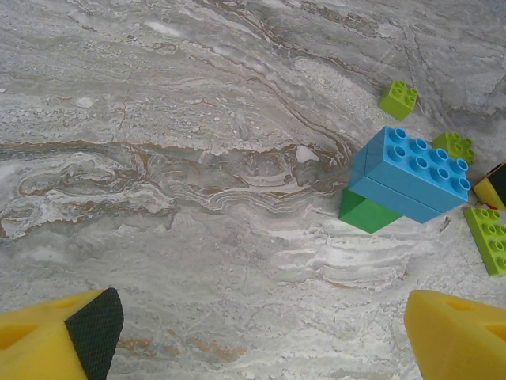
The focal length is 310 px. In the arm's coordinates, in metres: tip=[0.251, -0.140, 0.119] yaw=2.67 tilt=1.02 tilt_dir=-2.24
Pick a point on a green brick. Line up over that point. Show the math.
Green brick: pixel (368, 211)
Going straight down, the gripper lands at: (204, 341)
Error right in the picture ≈ 0.111 m
Error up in the picture ≈ 0.090 m
Picture right, in the arm's axes = (cos(yaw), sin(yaw)) = (cos(2.67), sin(2.67)) = (-0.891, 0.454)
Picture up, in the arm's axes = (-sin(yaw), cos(yaw)) = (-0.454, -0.891)
Move = error right * picture right + error up * picture up = 0.111 * (-0.891, 0.454) + 0.090 * (-0.454, -0.891) = (-0.140, -0.030) m
New position = tip + move = (0.251, -0.140) + (-0.140, -0.030) = (0.111, -0.170) m
Length of the move = sqrt((-0.140)^2 + (-0.030)^2) = 0.143 m
Lined up to begin with (within 0.02 m)? 0.143 >= 0.02, so no
